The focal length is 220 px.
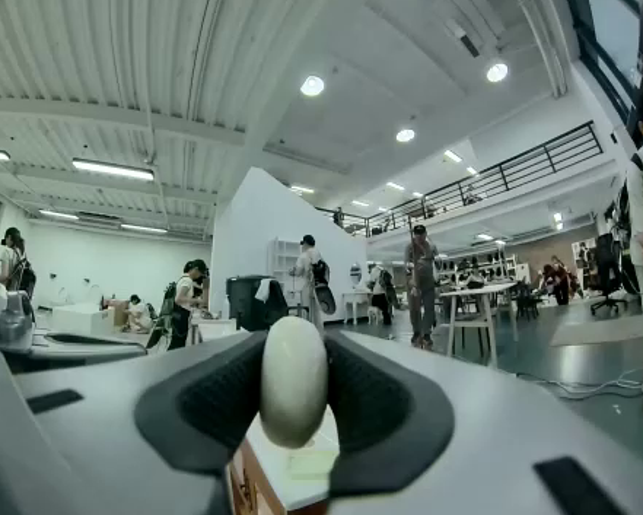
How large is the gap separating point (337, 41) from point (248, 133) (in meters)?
3.628

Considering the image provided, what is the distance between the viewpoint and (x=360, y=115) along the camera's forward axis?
18.308ft

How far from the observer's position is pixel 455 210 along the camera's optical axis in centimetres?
578.0

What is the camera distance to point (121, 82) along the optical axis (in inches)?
45.38

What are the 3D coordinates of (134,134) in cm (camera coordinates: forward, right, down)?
(189.6, -230.8, -145.5)

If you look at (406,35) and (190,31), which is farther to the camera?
(406,35)

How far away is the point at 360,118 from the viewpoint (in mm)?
5704

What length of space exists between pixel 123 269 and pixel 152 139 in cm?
436.6

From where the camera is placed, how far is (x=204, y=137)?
195.4 centimetres

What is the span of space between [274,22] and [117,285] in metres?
6.296

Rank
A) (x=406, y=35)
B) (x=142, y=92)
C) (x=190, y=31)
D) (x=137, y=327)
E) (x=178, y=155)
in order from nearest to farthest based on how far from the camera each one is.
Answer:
(x=190, y=31) < (x=142, y=92) < (x=178, y=155) < (x=406, y=35) < (x=137, y=327)

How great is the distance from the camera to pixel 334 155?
7441 mm

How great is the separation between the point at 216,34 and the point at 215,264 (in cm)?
306.1

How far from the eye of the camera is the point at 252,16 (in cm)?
94.1

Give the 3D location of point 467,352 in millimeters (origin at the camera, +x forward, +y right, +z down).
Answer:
(2467, 1793, 1203)

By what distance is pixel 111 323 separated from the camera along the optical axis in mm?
3439

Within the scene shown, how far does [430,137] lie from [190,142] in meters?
6.707

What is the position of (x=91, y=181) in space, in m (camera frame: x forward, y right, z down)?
(2.565, -4.105, -1.203)

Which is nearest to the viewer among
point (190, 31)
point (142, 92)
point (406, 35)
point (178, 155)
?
point (190, 31)

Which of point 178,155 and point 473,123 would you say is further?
point 473,123

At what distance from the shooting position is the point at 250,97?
1.694 metres

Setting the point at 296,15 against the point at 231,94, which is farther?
the point at 231,94

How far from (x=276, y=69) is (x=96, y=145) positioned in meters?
2.803
